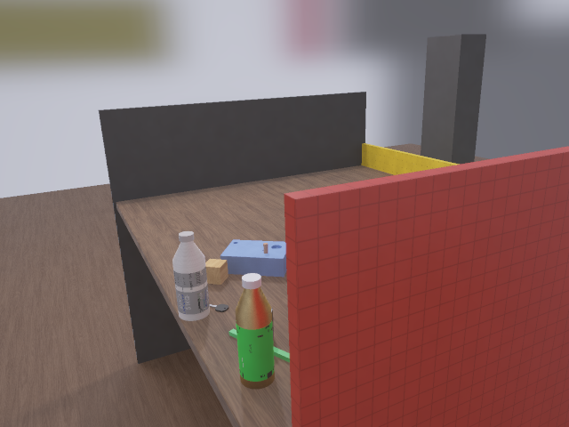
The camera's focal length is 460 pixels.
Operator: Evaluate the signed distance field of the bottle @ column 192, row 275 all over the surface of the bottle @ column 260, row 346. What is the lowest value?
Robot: 0.203 m
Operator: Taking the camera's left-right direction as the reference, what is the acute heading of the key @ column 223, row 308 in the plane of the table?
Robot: 26°
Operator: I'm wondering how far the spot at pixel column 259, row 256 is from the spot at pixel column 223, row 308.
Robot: 0.188 m
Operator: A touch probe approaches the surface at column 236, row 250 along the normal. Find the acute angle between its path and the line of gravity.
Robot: 0°
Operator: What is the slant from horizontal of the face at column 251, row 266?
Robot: 90°
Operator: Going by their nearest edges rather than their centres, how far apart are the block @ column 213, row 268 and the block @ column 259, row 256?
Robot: 0.014 m
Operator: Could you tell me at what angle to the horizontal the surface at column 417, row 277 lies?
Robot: 90°
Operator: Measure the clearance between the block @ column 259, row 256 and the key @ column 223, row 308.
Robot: 0.156 m
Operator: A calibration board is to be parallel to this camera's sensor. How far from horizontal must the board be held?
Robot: 72°
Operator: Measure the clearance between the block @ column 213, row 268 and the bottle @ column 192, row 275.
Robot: 0.100 m
